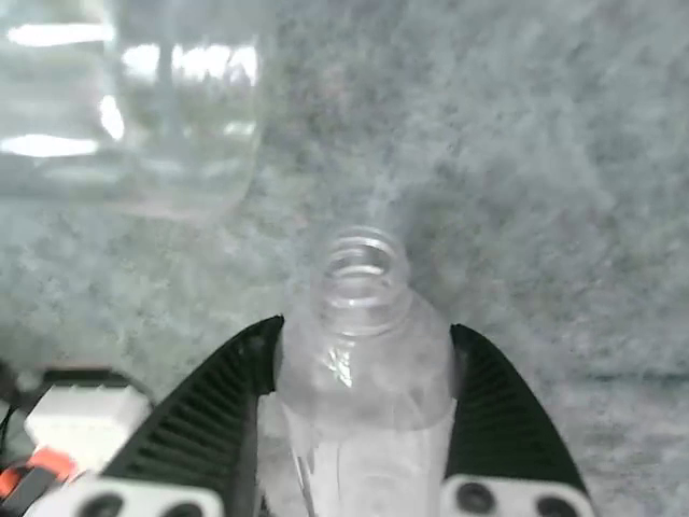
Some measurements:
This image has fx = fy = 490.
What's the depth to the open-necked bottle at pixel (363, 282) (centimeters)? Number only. 11.8
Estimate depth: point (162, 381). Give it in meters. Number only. 0.194
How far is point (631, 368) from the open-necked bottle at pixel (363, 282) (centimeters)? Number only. 7.9
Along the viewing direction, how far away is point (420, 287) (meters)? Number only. 0.123
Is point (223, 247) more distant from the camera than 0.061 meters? yes
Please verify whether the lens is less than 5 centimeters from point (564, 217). no
